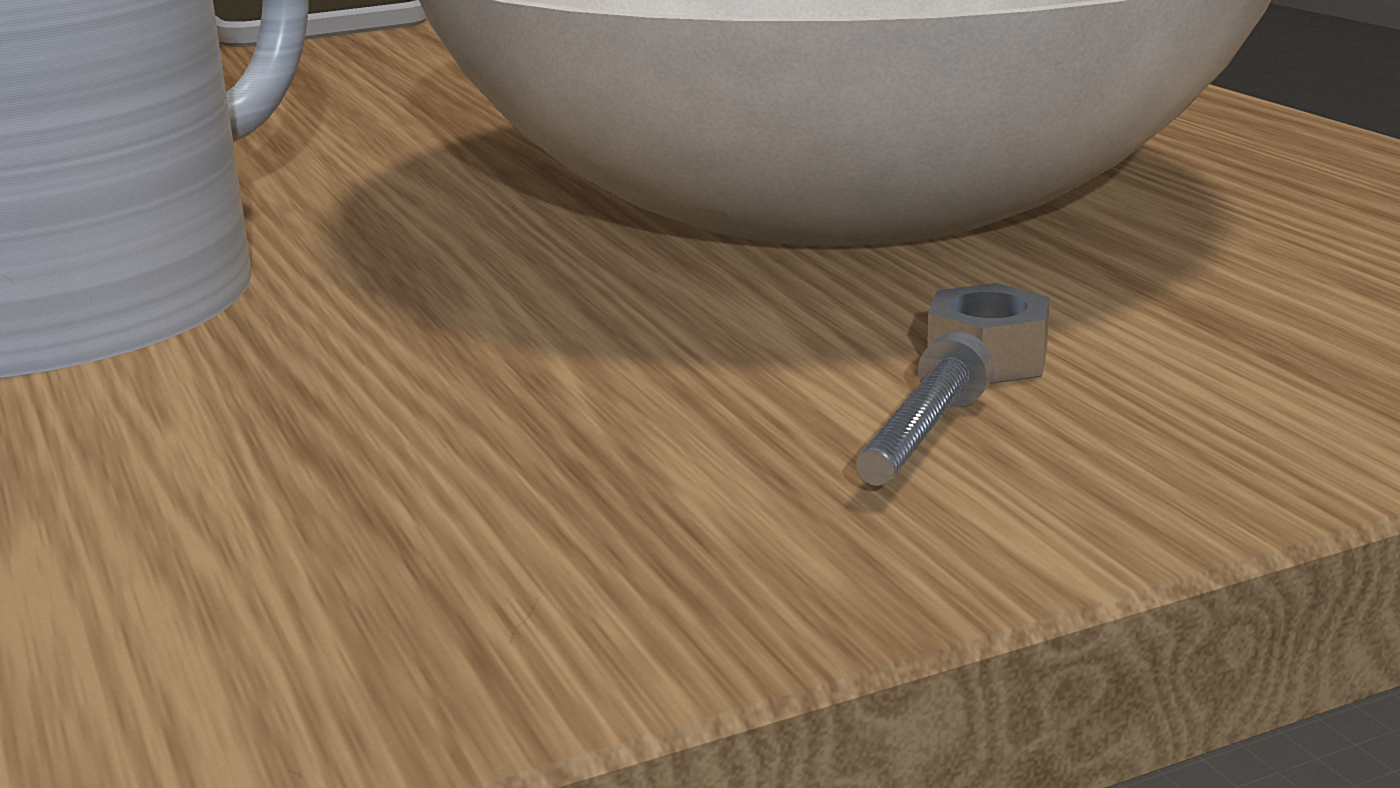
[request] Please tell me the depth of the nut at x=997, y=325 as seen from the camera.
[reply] 280 mm
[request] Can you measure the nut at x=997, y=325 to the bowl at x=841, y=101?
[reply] 48 mm
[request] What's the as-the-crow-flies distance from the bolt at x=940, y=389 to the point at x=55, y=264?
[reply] 154 mm
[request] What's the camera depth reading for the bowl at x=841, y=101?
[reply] 293 mm
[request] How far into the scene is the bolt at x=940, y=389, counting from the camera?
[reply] 262 mm
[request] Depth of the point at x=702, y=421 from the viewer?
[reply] 273 mm
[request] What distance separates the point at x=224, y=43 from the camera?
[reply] 556 mm
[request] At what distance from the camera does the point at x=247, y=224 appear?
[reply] 378 mm
